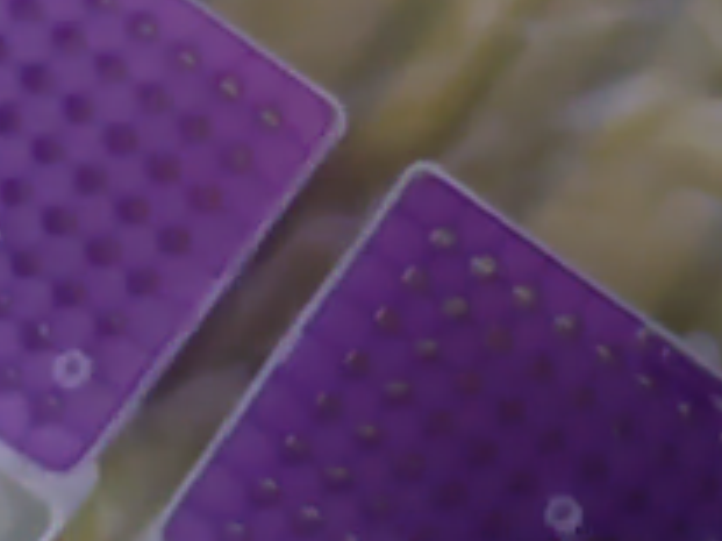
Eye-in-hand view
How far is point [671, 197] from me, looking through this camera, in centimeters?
31.7 cm
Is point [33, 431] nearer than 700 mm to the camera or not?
yes
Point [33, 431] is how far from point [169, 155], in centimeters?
5.2 cm
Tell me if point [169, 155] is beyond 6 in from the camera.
yes
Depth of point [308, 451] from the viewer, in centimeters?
27.5 cm
